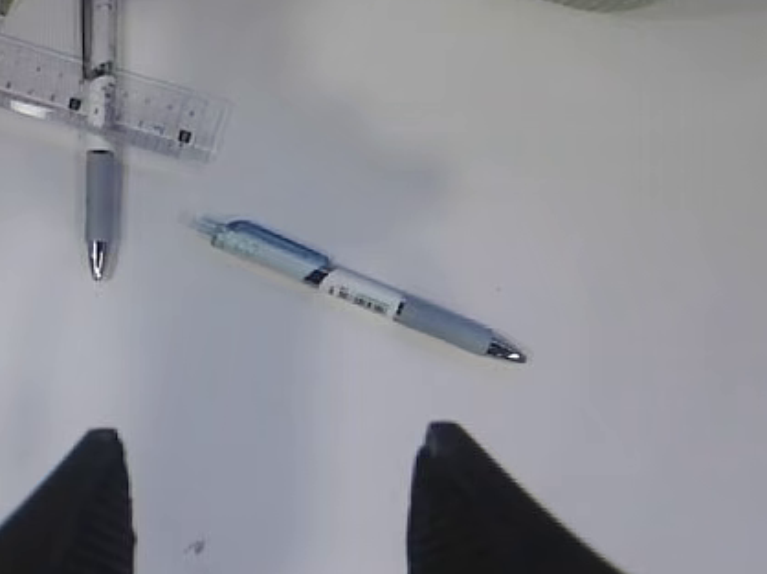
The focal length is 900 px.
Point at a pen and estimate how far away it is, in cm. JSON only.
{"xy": [244, 241], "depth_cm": 37.7}
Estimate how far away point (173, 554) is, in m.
0.365
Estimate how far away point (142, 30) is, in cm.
40.4
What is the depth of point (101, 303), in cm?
38.3
